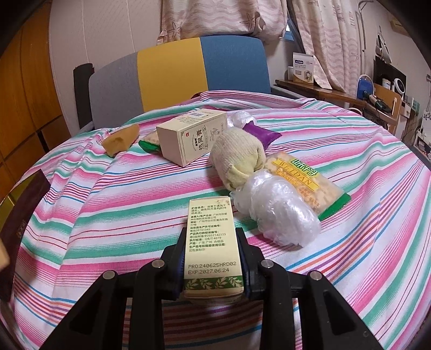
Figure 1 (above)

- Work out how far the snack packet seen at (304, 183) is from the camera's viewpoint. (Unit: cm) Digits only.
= 13.9
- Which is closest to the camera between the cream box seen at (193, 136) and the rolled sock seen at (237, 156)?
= rolled sock
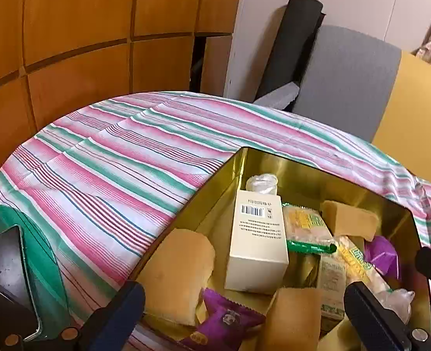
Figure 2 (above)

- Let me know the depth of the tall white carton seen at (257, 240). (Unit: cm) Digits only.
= 19.9
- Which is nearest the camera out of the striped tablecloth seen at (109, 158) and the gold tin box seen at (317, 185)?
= gold tin box
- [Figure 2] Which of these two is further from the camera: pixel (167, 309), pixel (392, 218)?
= pixel (392, 218)
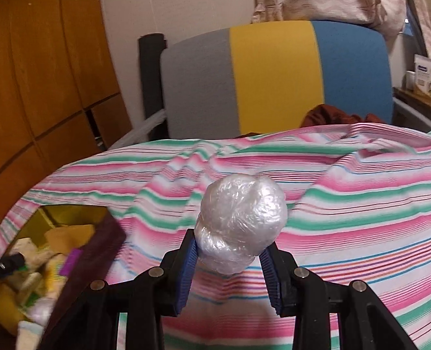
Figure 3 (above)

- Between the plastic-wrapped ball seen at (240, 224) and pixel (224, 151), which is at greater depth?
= pixel (224, 151)
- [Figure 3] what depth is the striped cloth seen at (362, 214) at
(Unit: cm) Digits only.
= 19.8
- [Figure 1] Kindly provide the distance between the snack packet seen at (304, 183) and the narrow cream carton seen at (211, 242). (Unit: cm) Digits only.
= 10.6
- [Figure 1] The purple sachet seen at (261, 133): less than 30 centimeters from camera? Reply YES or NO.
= YES
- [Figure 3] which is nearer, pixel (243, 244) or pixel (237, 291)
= pixel (243, 244)
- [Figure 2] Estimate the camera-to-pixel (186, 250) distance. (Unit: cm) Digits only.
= 18.8
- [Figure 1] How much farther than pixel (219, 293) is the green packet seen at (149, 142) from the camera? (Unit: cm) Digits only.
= 18.0
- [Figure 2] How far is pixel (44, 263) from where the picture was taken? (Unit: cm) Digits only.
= 21.9
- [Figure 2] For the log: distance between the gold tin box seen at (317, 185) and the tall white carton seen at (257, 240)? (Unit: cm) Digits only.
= 17.3
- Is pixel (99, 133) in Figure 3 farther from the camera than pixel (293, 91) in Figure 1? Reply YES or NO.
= YES
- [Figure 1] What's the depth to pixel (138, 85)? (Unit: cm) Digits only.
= 73.6
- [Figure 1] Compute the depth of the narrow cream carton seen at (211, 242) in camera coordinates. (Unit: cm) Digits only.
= 9.2
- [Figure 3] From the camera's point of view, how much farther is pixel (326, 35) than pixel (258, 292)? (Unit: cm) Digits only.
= 44.4
